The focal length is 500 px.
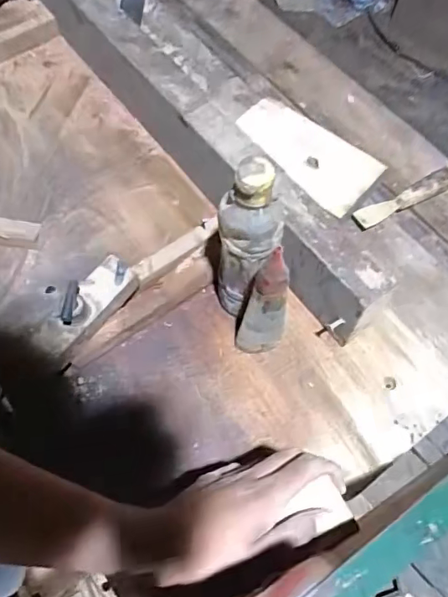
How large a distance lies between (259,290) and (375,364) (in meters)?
0.189

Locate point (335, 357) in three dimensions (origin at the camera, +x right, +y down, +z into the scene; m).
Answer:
(0.122, 0.065, 0.542)

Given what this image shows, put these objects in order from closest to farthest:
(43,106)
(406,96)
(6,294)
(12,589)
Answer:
(12,589) → (6,294) → (43,106) → (406,96)

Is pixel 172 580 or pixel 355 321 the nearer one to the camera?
pixel 172 580

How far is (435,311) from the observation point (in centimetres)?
56.6

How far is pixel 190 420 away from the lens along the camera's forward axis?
0.509 meters

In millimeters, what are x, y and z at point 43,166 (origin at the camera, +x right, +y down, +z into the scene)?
(-241, -176, 661)

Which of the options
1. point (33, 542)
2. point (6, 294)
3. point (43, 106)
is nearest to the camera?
point (33, 542)

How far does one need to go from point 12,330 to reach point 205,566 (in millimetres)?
370

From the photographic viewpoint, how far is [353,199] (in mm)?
609

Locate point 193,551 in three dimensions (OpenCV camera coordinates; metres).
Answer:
(-0.019, 0.154, 0.303)

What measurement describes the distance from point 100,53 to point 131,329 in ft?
1.603

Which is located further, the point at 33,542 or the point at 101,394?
the point at 101,394

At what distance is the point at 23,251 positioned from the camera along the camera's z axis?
603 millimetres

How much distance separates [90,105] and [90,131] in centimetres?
5.3

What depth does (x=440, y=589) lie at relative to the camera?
1254 mm

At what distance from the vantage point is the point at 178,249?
1.903 feet

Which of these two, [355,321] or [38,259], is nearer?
[355,321]

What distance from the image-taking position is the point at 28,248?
1.969 feet

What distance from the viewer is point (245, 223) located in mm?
414

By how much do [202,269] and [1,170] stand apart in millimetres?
329

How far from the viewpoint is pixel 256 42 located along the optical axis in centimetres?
77.1

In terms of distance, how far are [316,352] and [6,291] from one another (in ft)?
1.210
